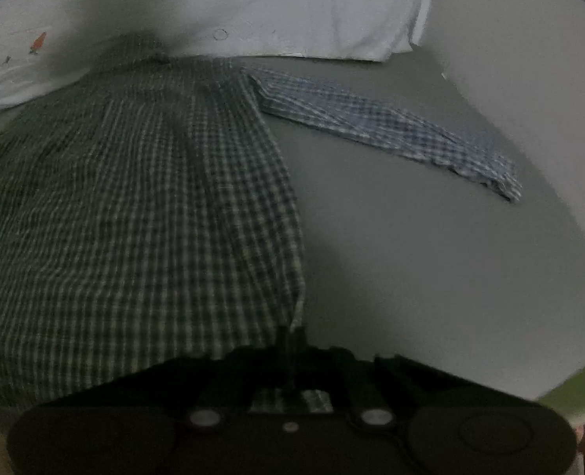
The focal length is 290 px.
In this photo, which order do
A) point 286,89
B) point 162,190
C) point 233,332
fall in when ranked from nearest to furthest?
1. point 233,332
2. point 162,190
3. point 286,89

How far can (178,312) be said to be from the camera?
0.163 metres

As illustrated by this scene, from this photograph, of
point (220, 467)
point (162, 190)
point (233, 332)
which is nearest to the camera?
point (220, 467)

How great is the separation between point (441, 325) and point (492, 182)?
0.222m

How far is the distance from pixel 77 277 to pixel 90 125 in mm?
262

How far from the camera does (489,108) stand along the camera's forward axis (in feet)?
1.431

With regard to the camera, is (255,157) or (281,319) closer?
(281,319)

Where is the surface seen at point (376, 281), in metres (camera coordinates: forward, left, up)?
(0.198, -0.059, -0.030)

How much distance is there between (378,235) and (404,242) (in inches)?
0.90

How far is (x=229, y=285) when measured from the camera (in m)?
0.181

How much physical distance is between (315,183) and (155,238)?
5.65 inches

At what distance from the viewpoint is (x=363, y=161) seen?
11.41 inches

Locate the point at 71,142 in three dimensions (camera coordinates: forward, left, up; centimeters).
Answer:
(28.6, 28.5, 13.0)

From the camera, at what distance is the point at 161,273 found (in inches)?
7.10

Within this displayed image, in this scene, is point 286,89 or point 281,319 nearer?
point 281,319

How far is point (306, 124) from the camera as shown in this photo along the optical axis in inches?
12.69

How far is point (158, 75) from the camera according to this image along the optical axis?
0.422 m

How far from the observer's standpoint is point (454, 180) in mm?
292

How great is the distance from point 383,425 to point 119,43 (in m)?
0.754

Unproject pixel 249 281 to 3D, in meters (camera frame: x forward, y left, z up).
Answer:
(0.184, 0.027, -0.028)

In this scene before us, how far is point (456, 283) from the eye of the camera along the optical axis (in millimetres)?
203

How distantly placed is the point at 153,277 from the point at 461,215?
276 millimetres

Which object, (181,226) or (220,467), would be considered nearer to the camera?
(220,467)
